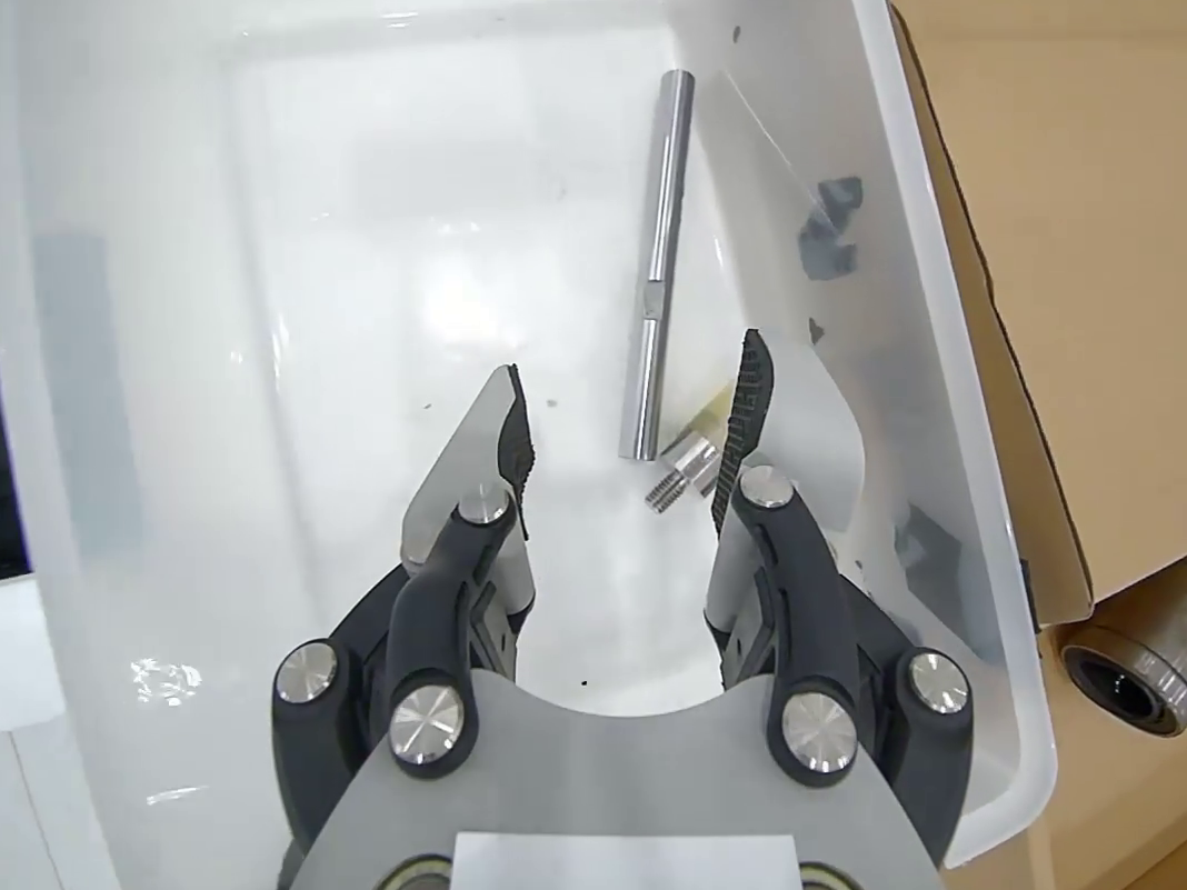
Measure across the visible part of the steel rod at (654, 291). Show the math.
Real span ≈ 15.5 cm
Edges: (637, 460), (677, 69)
Span in pixels = √((677 − 637)² + (460 − 69)²) = 393 px
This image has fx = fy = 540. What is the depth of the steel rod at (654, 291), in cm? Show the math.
Depth = focal length × real span ÷ span in pixels = 540 × 15.5 ÷ 393 = 21.3 cm
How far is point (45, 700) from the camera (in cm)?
16.9
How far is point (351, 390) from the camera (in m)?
0.190
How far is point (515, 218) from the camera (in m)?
0.203
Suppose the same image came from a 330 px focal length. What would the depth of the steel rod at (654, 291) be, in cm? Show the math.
Depth = focal length × real span ÷ span in pixels = 330 × 15.5 ÷ 393 = 13.0 cm
